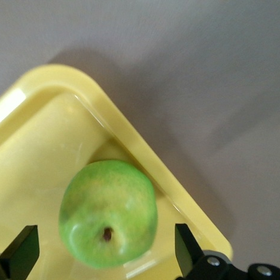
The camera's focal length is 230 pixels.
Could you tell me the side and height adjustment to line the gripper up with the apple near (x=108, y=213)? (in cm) 0.1 cm to the right, 1.4 cm up
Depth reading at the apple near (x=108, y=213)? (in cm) 15.7 cm
